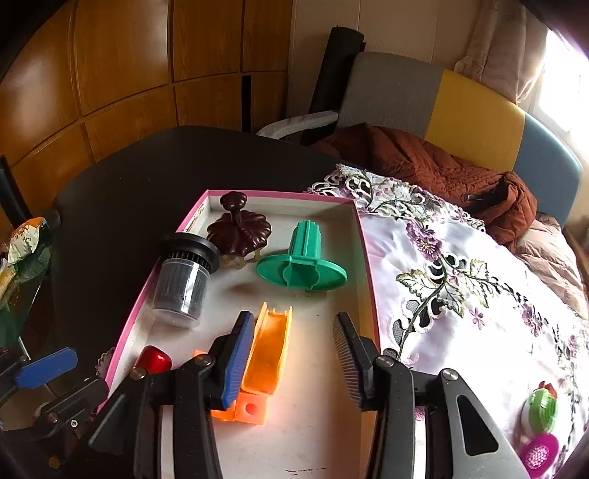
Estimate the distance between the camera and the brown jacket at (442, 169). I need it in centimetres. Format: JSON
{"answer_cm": 52.9}

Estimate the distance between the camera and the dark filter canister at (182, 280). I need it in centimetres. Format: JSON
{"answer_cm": 15.5}

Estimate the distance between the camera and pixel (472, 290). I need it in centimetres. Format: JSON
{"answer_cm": 21.2}

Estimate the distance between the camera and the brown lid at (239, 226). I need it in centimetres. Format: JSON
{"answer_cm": 20.4}

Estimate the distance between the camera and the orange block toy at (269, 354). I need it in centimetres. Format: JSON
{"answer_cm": 13.9}

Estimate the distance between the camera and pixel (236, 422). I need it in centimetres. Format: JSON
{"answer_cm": 12.3}

